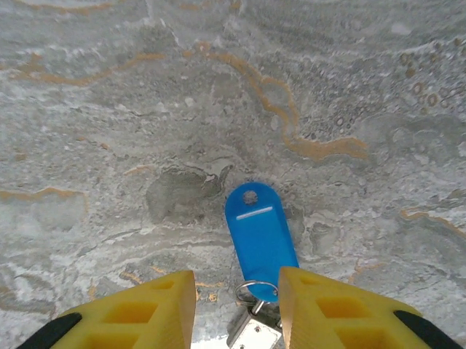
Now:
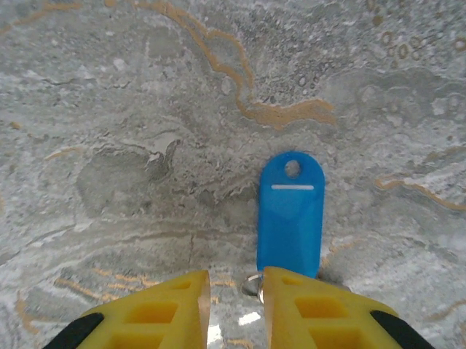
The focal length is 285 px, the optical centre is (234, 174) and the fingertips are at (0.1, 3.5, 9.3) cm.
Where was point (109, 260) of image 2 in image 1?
[165, 260]
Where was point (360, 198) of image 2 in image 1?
[386, 226]
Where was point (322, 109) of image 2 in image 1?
[356, 146]
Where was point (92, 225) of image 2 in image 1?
[154, 230]
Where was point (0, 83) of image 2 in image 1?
[98, 113]
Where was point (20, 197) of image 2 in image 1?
[101, 202]
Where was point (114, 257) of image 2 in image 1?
[169, 258]
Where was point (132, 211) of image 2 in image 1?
[188, 222]
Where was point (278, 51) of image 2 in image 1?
[320, 96]
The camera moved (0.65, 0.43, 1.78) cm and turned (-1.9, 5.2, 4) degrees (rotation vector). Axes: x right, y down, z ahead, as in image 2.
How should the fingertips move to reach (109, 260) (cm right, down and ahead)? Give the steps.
Same point in image 1: (165, 260)
Lens distortion: small
With the camera's turn undone = (165, 260) rotated by (1.9, -5.2, -4) degrees = (144, 257)
Shift in x = 144 - 109 = 35 px
Pixels from centre = 144 - 234 = -90 px
Depth = (focal length * move right - pixels from centre * move ahead) / shift = (285 * 0.65 - (-90) * 1.78) / 35 = (185.25 - (-160.2)) / 35 = 345.45 / 35 = 9.9 cm
Right of the camera = (x - centre x) * depth / focal length = (109 - 234) * 9.9 / 285 = -4.3 cm
Down from the camera = (y - centre y) * depth / focal length = (260 - 174) * 9.9 / 285 = 3.0 cm
From the fingertips = (right, down, depth) - fingertips = (-4.3, 3.0, 9.9) - (0.1, 3.5, 9.3) = (-4.4, -0.5, 0.6) cm
Between the fingers? maybe
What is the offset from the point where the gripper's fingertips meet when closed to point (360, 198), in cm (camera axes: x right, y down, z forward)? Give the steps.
Same point in image 1: (386, 226)
Lens distortion: small
With the camera's turn undone = (386, 226) rotated by (1.9, -5.2, -4) degrees = (356, 205)
Shift in y = 205 - 198 = 7 px, too small to triangulate
Estimated depth ~ 10.3 cm
Right of the camera = (x - centre x) * depth / focal length = (360 - 234) * 10.3 / 285 = 4.6 cm
Down from the camera = (y - centre y) * depth / focal length = (198 - 174) * 10.3 / 285 = 0.9 cm
From the fingertips = (right, down, depth) - fingertips = (4.6, 0.9, 10.3) - (0.1, 3.5, 9.3) = (4.5, -2.6, 1.0) cm
Between the fingers? no
